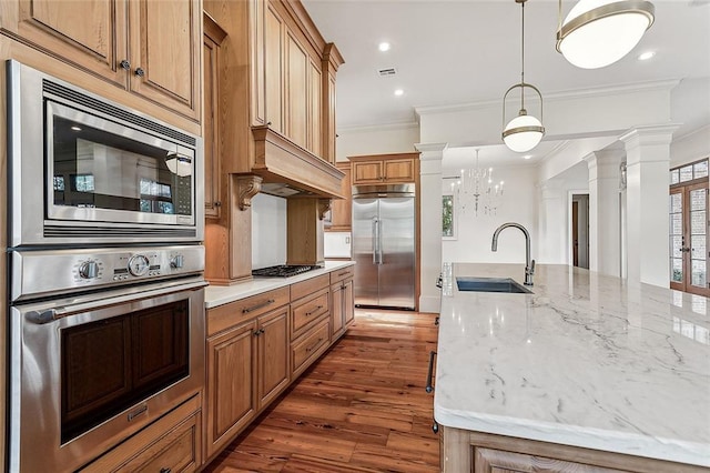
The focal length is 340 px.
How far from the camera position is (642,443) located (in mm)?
502

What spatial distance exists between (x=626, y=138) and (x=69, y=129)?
18.2ft

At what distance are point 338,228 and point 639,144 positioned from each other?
161 inches

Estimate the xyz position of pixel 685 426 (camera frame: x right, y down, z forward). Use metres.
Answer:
(0.51, 0.29, 0.52)

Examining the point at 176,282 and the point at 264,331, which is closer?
the point at 176,282

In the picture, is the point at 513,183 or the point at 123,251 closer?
the point at 123,251

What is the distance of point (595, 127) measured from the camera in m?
4.29

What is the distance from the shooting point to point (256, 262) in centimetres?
300

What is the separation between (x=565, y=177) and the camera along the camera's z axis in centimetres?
689

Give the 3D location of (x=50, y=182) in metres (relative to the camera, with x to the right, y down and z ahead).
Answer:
(-0.87, -0.15, 0.97)

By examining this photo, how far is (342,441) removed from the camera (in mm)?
1943

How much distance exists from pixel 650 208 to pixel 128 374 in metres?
5.35

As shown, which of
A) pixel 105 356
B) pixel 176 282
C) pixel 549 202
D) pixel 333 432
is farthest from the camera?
pixel 549 202

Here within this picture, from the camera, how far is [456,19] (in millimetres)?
2885

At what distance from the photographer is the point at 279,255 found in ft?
11.2

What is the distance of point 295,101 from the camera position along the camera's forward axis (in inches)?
111

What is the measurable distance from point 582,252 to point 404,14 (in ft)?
28.6

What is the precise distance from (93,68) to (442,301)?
1579mm

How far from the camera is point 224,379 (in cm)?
172

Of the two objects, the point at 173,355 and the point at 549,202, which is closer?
the point at 173,355

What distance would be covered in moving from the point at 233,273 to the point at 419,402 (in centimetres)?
155

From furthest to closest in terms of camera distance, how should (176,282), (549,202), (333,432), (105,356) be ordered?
(549,202) > (333,432) > (176,282) > (105,356)

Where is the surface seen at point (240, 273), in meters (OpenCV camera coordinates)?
(-0.78, 0.25, 2.31)
